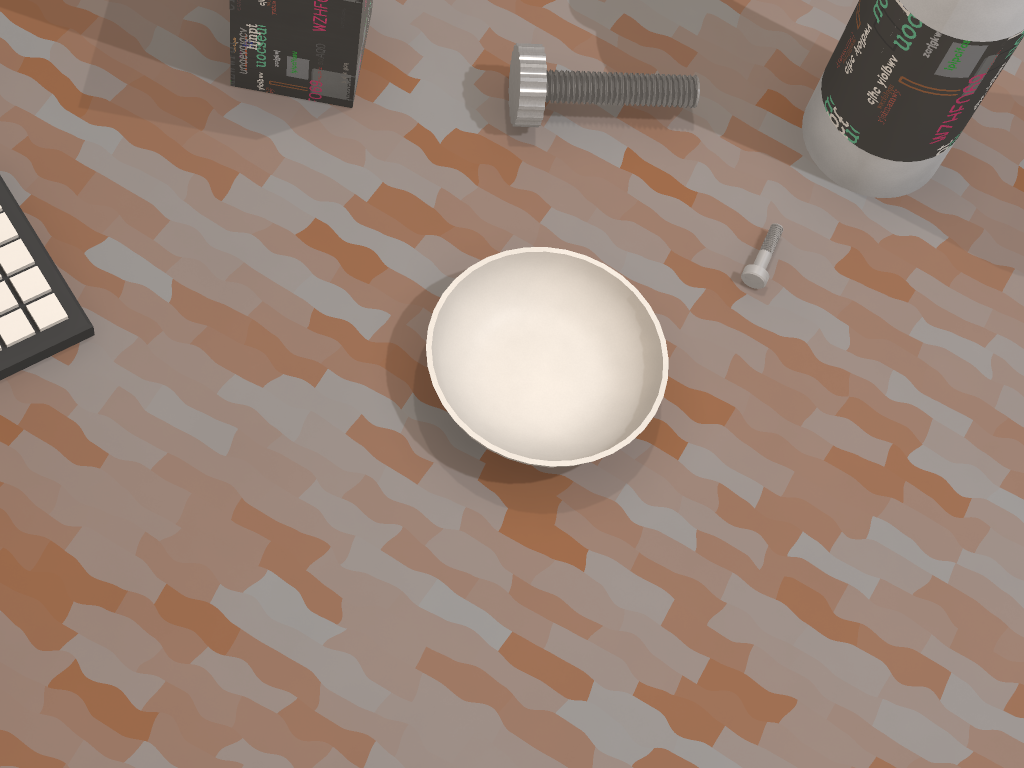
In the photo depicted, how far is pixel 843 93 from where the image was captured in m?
1.005

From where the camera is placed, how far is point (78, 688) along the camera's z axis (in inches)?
34.02

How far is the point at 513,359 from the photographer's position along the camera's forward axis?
0.971 metres

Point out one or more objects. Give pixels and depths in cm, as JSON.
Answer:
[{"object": "bowl", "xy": [547, 357], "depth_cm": 97.5}]

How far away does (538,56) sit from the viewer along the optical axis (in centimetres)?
101.0

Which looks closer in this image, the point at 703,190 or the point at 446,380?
the point at 446,380

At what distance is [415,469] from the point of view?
3.082 feet

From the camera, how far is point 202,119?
3.334 feet

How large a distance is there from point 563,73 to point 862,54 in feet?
0.565

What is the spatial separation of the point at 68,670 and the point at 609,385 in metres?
0.323

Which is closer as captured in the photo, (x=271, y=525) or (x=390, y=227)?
(x=271, y=525)

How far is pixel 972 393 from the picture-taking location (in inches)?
39.65

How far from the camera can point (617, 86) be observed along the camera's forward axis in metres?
1.029

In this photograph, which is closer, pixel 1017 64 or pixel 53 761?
pixel 53 761

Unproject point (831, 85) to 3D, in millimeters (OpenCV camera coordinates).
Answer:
(185, -173, 1018)

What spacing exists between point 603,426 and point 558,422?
2.5 centimetres

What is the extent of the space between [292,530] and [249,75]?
276mm

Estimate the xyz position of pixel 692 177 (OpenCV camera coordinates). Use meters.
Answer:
(0.107, -0.123, 1.045)
